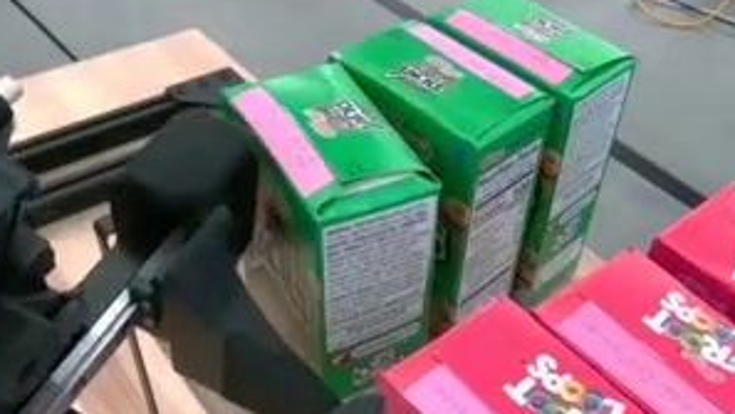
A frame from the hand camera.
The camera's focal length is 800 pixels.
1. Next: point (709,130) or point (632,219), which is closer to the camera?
point (632,219)
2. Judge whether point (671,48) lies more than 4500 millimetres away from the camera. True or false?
false
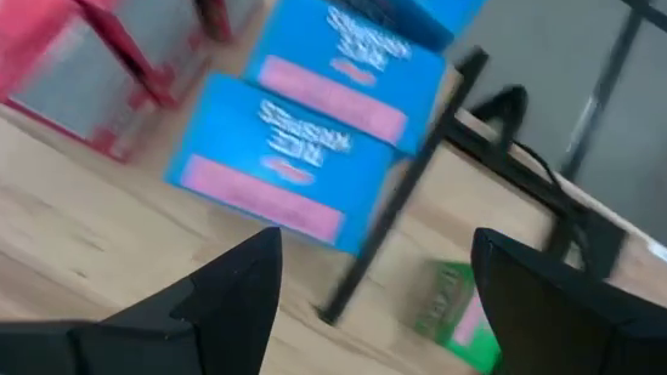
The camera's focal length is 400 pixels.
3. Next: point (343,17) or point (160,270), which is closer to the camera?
point (343,17)
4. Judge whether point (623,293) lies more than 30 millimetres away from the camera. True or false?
true
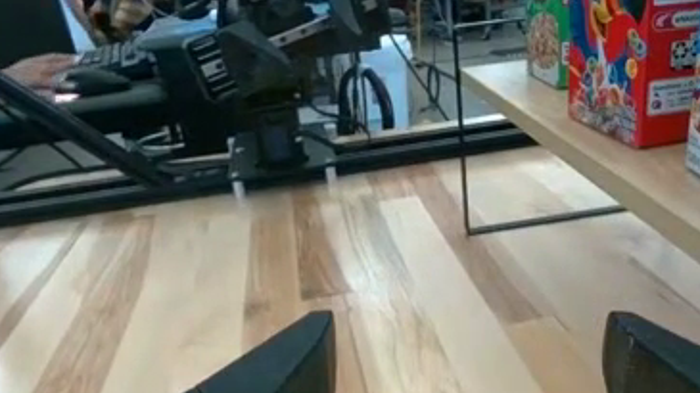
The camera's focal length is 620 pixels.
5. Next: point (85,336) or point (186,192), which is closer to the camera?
point (85,336)
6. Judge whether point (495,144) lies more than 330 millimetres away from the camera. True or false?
true
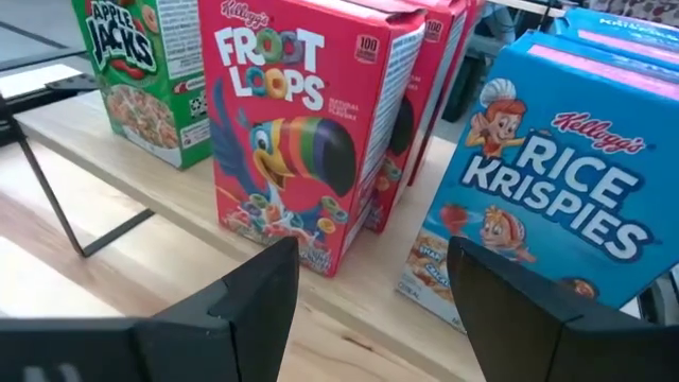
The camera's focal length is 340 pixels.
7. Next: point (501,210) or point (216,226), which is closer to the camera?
point (501,210)
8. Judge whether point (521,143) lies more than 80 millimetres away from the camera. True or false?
true
